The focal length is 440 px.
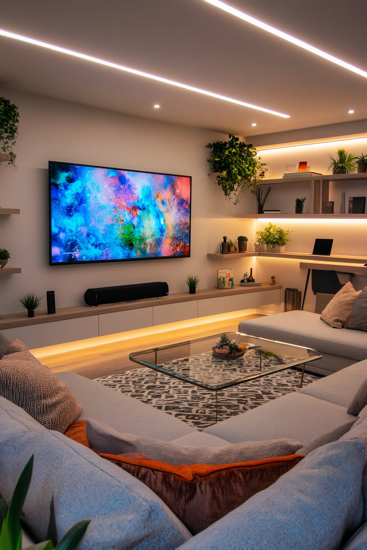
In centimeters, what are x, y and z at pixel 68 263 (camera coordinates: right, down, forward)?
(-118, -12, 455)

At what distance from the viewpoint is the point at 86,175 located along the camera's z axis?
4.62 m

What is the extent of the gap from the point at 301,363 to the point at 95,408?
4.96 ft

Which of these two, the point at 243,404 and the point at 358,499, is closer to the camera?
the point at 358,499

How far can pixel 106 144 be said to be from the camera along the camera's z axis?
16.0ft

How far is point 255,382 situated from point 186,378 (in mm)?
1199

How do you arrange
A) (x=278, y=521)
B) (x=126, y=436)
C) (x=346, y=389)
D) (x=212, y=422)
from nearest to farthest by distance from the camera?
(x=278, y=521) < (x=126, y=436) < (x=346, y=389) < (x=212, y=422)

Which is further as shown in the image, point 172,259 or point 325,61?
point 172,259

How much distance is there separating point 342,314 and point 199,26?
2639 mm

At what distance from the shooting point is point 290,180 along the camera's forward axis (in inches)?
234

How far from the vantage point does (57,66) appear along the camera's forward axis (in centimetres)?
343

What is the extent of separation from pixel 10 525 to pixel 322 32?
10.2 feet

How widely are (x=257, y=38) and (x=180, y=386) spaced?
2639mm

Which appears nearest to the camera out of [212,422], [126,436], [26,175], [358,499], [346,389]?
[358,499]

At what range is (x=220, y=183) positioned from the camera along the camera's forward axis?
595 cm

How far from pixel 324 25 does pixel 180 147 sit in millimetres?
3033

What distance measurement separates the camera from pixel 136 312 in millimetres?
4824

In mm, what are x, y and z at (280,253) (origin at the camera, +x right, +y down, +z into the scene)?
(1376, -310, 6277)

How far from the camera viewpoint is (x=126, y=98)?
4.29 meters

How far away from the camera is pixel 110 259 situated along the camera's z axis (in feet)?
16.2

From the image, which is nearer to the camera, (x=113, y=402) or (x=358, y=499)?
(x=358, y=499)

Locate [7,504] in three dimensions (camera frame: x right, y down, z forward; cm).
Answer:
(-29, 37, 72)

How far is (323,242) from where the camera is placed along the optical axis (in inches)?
232
